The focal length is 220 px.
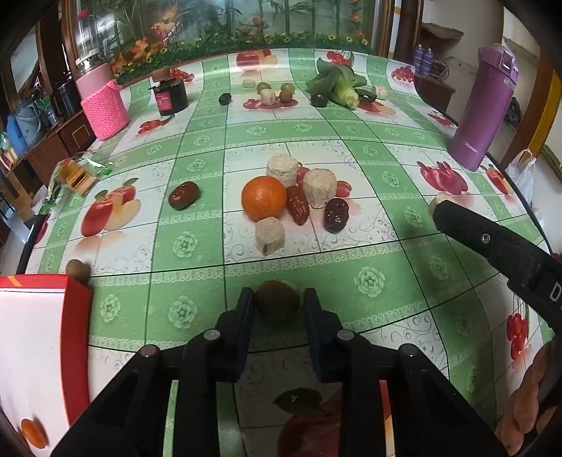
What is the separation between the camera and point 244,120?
0.259 m

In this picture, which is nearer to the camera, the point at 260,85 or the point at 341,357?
the point at 341,357

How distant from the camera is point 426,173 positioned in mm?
206

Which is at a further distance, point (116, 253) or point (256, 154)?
point (256, 154)

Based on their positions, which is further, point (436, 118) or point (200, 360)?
point (436, 118)

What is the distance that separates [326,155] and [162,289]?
19.4 centimetres

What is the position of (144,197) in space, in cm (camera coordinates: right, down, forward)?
(-13.2, -3.9, 18.1)

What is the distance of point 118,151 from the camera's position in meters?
0.243

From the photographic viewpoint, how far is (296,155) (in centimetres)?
21.0

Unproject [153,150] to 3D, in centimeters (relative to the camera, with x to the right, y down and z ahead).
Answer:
(-16.1, -11.2, 22.9)

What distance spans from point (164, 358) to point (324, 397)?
0.276 ft

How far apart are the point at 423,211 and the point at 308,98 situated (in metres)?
0.270

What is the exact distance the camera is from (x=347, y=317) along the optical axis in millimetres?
122

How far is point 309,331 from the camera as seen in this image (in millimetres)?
90

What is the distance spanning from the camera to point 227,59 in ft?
1.138

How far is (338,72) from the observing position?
27.1 cm

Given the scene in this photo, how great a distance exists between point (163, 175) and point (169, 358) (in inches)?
7.50
